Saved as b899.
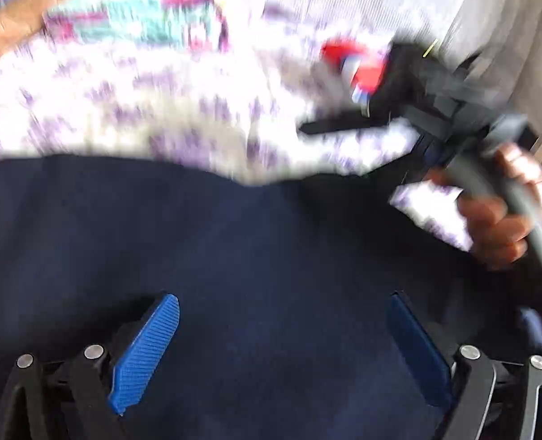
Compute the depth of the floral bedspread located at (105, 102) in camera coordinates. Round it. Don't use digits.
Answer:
Ten inches.
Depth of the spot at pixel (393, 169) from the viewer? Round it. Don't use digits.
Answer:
Nine inches.
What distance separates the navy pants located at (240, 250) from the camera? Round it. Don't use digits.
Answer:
Six inches.
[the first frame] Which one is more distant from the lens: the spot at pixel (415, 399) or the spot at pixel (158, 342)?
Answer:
The spot at pixel (415, 399).
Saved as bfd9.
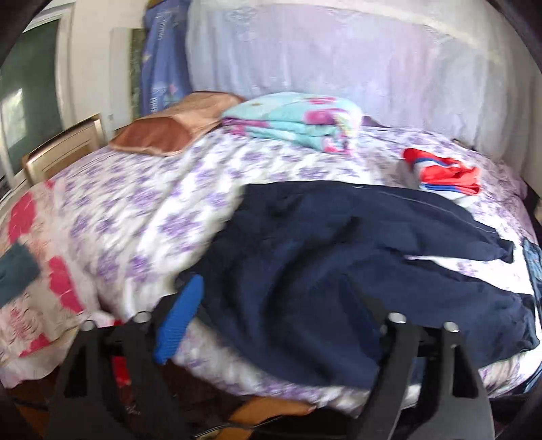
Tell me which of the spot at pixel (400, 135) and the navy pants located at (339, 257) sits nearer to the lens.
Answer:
The navy pants located at (339, 257).
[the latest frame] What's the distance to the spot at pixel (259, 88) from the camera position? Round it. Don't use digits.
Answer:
Thirty-five inches.
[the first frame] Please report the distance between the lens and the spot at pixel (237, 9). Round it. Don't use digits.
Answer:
Sixteen inches.
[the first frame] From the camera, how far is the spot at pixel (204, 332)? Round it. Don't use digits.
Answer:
Five inches.
